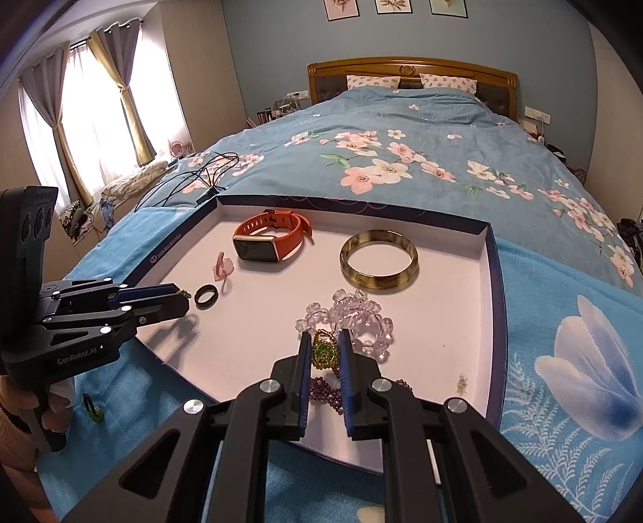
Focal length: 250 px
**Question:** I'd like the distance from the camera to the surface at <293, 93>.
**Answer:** about 195.7 cm

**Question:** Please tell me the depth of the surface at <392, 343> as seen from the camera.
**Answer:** about 14.4 cm

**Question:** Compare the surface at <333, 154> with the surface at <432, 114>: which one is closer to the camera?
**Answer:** the surface at <333, 154>

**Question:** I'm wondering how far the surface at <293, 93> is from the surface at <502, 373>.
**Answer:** about 269.5 cm

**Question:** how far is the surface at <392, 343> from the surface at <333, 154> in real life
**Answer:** about 47.4 cm

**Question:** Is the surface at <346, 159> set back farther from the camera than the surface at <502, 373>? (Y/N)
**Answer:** Y

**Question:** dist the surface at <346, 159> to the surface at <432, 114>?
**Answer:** about 107.0 cm

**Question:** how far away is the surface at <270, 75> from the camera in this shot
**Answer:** about 186.9 cm

